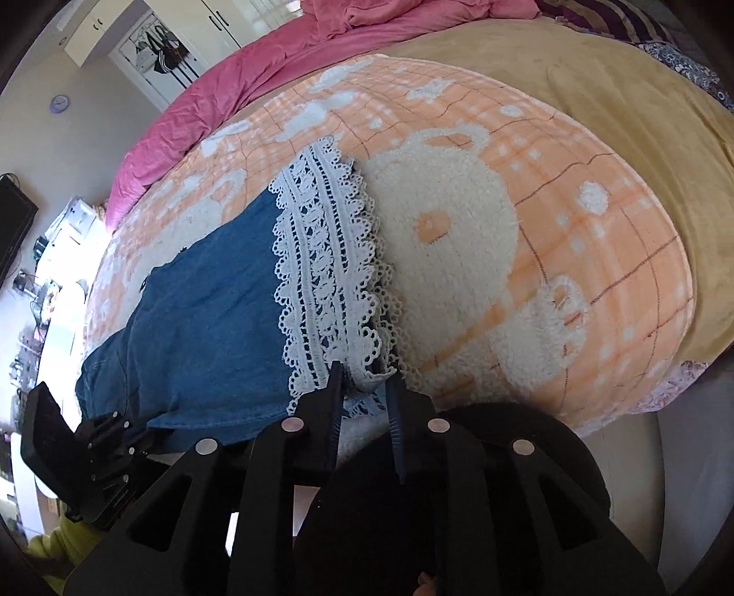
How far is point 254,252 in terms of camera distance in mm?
203

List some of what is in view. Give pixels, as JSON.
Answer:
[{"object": "white lace hem", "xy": [330, 256]}]

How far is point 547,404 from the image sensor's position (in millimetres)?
114

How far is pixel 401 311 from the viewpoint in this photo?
0.495ft

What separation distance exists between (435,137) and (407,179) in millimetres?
66

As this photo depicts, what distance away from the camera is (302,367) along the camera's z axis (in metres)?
0.14

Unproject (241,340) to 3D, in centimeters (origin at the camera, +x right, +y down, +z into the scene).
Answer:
(-8.3, 2.6, 17.7)

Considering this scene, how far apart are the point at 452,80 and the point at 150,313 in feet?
1.48

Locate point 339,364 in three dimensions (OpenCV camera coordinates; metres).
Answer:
(-0.011, 0.027, 0.120)

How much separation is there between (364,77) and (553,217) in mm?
421

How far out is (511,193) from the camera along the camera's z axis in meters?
0.16

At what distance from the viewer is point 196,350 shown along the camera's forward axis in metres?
0.20

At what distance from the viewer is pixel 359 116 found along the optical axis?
0.939ft

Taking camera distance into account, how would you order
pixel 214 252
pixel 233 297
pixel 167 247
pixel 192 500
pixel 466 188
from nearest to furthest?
pixel 192 500
pixel 466 188
pixel 233 297
pixel 214 252
pixel 167 247

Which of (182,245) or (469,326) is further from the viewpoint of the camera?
(182,245)

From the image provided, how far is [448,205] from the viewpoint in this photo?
16.7cm

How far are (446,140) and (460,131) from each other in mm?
19
